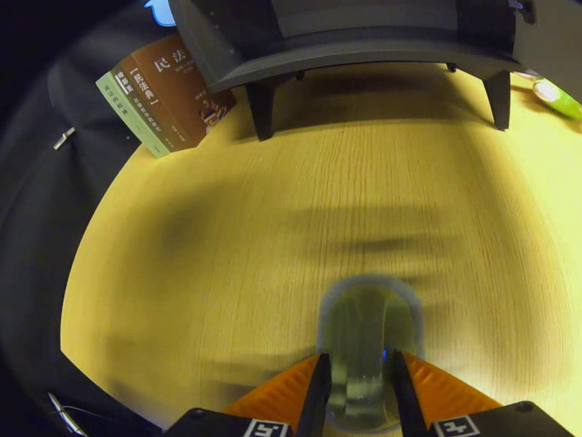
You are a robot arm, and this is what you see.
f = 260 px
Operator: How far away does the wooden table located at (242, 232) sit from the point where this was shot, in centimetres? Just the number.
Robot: 26.3
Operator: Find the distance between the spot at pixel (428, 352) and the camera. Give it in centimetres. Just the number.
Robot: 14.3
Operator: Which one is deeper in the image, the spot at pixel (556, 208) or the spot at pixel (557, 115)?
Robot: spot at pixel (557, 115)
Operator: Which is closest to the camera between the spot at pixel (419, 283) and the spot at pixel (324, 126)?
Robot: spot at pixel (419, 283)
